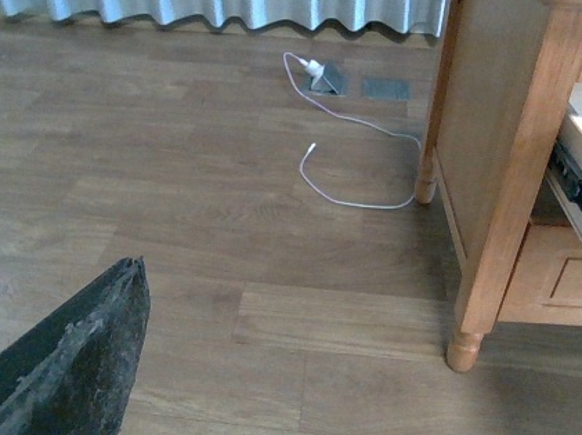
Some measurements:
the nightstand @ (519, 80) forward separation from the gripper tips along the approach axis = 38.1 cm.
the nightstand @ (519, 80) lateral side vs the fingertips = Right.
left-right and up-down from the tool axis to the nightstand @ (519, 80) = 17.5 cm right; 10.4 cm down.
